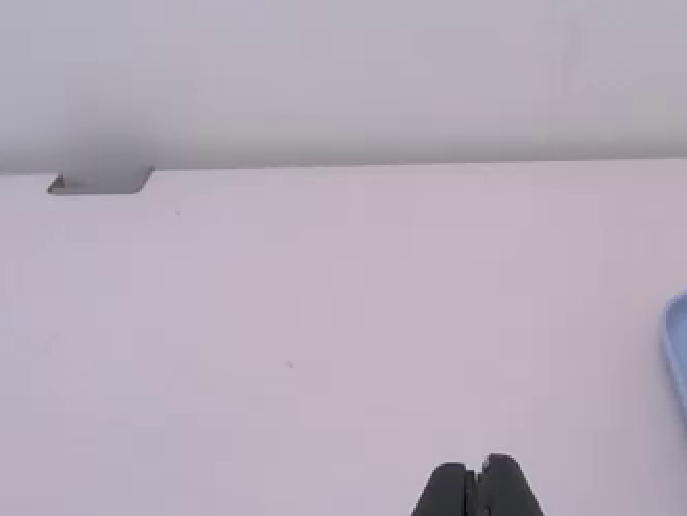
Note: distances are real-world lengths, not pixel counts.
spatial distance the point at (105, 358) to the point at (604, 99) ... 14.3 in
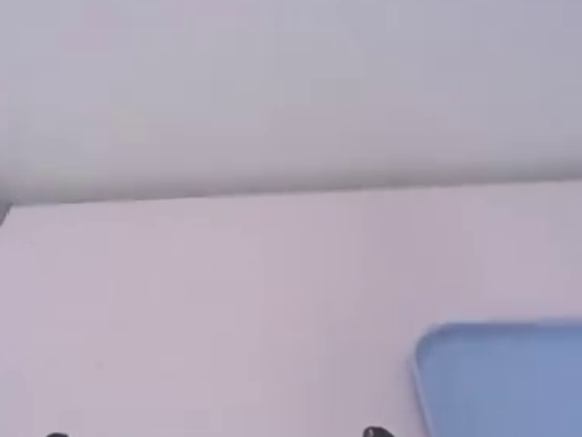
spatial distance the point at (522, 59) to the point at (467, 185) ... 4.4 in
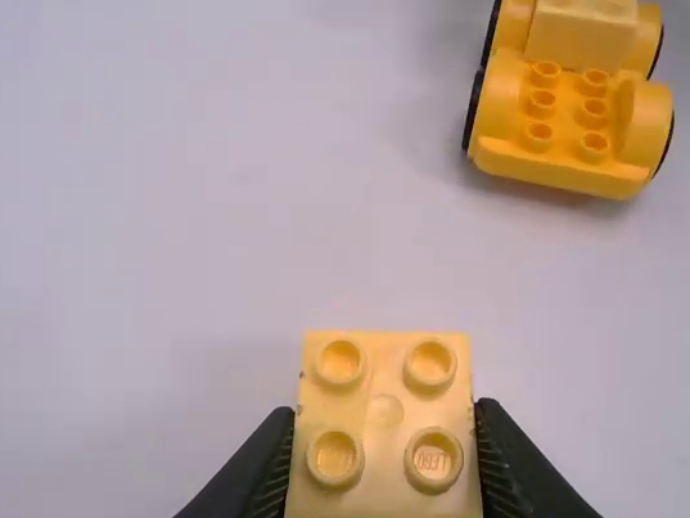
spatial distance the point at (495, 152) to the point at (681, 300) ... 2.7 in
